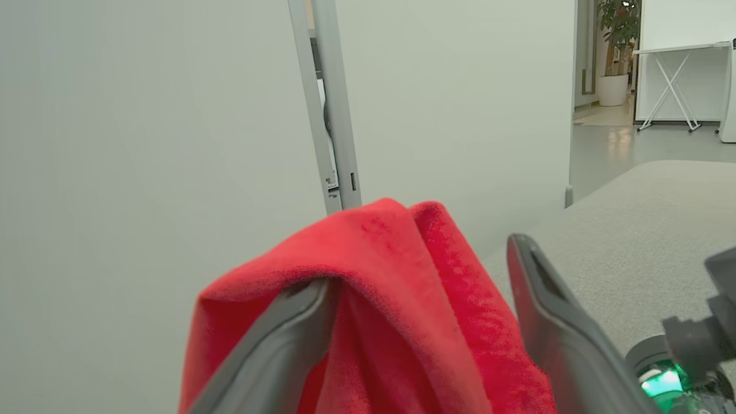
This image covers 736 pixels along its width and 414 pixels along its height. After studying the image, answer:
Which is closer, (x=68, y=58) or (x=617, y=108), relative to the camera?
(x=68, y=58)

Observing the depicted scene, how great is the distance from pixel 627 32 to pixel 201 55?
16.220ft

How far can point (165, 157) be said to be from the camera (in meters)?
0.581

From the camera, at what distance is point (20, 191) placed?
0.488m

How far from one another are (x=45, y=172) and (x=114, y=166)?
0.070 metres

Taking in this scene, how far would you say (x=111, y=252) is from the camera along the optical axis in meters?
0.553

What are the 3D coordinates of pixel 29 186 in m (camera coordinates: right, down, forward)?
(-0.382, -0.023, 0.493)

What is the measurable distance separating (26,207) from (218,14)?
34.1cm

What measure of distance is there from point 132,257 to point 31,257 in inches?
4.13

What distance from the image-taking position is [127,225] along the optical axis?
0.561m

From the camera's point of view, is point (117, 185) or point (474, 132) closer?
point (117, 185)

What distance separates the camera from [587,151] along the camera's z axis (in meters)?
3.159

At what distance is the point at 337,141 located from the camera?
0.761m

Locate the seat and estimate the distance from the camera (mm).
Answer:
[712,213], 678 mm

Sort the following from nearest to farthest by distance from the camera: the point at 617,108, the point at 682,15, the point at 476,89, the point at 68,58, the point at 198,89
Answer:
1. the point at 68,58
2. the point at 198,89
3. the point at 476,89
4. the point at 682,15
5. the point at 617,108

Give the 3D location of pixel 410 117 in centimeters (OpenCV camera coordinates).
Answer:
(9.1, -18.8, 86.2)

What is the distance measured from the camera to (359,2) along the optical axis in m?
0.745

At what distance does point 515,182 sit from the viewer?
3.827ft
